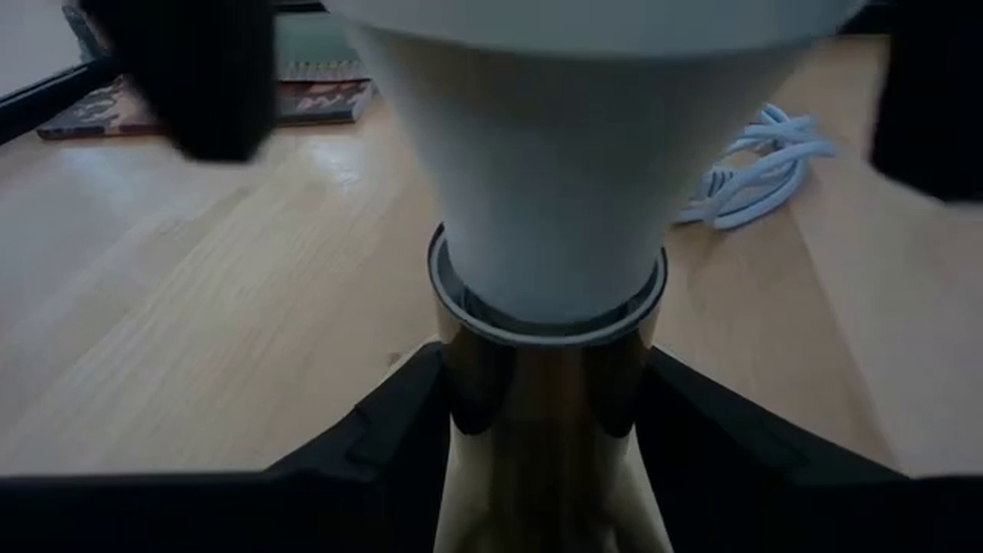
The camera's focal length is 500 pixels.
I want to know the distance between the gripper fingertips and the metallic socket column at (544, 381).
It's 33 mm.

